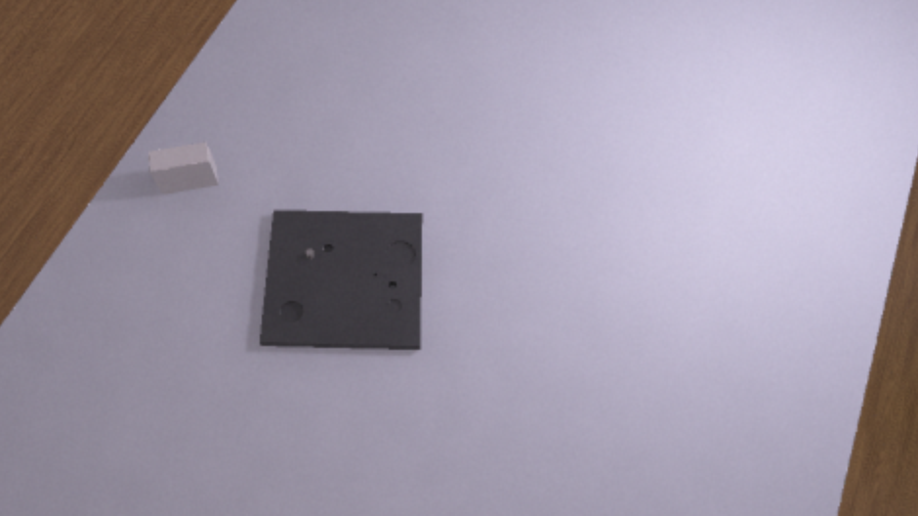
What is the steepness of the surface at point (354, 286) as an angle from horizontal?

About 0 degrees

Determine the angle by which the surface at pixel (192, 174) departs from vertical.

About 1 degree

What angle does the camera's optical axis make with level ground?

About 63 degrees

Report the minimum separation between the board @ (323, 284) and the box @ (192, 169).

About 8 cm

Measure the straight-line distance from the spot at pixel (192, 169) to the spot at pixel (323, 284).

About 20 cm

